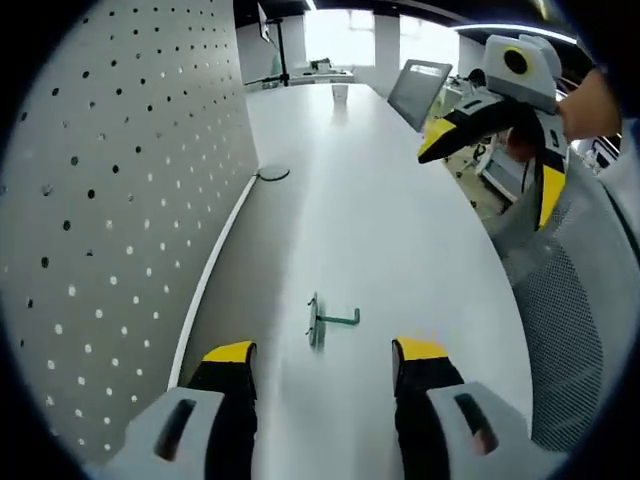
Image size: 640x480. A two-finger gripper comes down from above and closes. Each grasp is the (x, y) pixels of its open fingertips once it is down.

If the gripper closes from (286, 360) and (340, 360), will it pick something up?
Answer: No

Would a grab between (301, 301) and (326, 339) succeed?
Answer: No

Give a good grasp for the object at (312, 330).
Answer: [[295, 322], [329, 322]]

